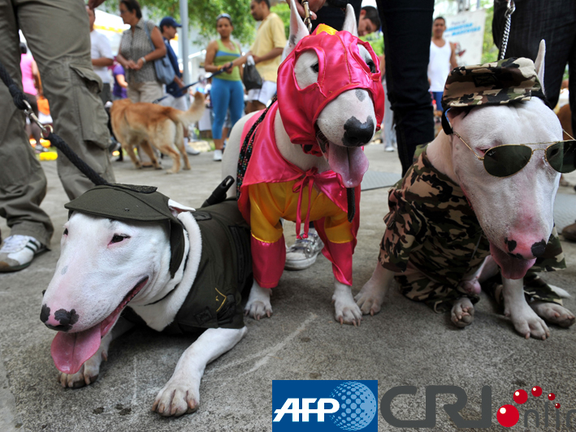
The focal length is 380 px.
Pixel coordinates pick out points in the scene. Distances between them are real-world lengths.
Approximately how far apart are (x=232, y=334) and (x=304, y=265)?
0.89 meters

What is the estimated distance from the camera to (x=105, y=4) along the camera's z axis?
1623 centimetres

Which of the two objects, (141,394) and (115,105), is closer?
(141,394)

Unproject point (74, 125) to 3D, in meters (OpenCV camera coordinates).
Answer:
(-1.22, -0.52, 2.14)

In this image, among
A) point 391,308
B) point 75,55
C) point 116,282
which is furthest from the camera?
point 75,55

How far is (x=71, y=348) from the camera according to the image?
1.04 meters

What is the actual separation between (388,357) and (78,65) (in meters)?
2.19

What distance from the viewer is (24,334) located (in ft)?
4.77

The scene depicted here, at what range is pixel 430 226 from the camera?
56.8 inches

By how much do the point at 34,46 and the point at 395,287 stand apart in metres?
2.32

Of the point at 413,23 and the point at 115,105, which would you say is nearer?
the point at 413,23

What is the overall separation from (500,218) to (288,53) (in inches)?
39.1

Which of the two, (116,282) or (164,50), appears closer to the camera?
(116,282)

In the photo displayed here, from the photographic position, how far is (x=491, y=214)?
3.66ft

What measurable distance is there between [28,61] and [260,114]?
23.0 ft

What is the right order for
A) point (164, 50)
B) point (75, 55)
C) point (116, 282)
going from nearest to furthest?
point (116, 282), point (75, 55), point (164, 50)

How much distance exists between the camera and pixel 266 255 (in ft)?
5.15

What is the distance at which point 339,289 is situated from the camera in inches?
64.3

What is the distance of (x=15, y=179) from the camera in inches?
89.1

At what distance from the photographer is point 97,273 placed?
993mm

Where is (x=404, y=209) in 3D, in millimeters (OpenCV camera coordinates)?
(453, -24, 1495)

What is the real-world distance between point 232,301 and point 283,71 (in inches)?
33.1

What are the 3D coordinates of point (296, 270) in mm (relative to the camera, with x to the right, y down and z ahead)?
(49, 305, 2148)
